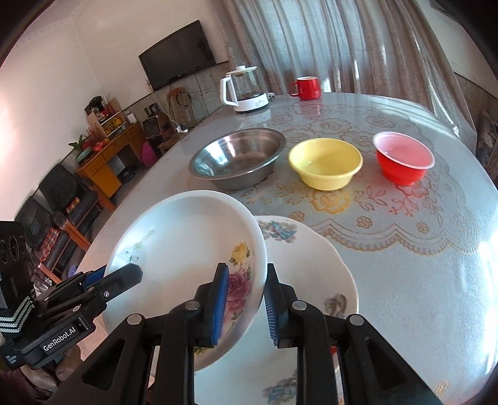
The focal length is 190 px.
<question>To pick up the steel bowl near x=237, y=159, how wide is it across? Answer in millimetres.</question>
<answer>About 156 mm across.</answer>
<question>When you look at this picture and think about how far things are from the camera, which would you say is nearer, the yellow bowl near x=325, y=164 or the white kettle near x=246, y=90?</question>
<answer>The yellow bowl, by the look of it.</answer>
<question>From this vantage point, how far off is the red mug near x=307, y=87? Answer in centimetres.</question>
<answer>The camera is 55.6 cm from the red mug near x=307, y=87.</answer>
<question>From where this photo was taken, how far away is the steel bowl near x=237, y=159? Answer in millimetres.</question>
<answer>Depth: 368 mm.</answer>
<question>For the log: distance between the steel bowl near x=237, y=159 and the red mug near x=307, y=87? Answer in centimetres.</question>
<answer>They're about 47.5 cm apart.</answer>
